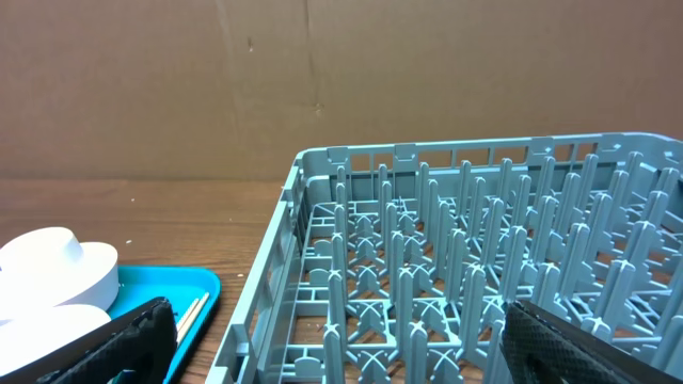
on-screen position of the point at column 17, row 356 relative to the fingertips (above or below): below
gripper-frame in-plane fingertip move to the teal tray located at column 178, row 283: 18.5 cm left; 19.0 cm down
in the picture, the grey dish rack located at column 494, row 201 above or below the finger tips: above
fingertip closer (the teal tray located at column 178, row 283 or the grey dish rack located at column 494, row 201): the grey dish rack
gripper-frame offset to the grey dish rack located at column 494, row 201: 15.8 cm right; 8.5 cm down; 24.6 cm forward
